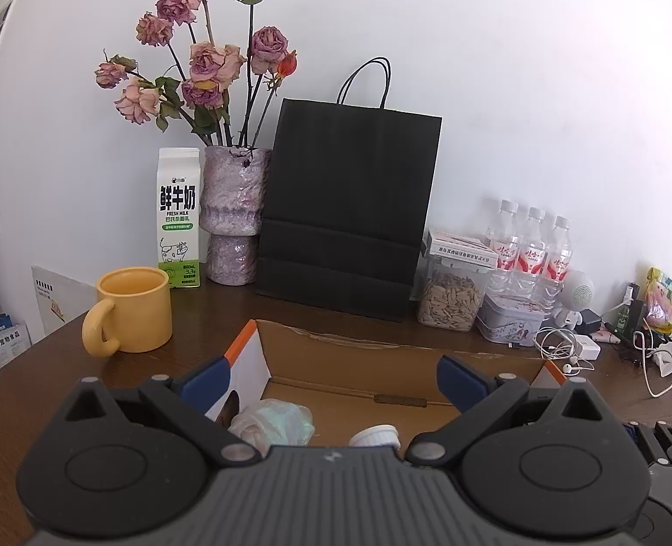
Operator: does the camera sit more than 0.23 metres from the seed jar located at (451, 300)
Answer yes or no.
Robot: Yes.
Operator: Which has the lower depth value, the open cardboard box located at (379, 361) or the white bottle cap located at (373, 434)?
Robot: The white bottle cap.
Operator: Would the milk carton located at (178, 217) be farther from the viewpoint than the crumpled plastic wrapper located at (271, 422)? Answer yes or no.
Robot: Yes.
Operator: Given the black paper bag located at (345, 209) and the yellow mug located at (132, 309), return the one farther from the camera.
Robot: The black paper bag.
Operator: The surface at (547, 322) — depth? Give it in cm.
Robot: Approx. 55.6 centimetres.
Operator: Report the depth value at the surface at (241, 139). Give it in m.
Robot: Approx. 0.469 metres.
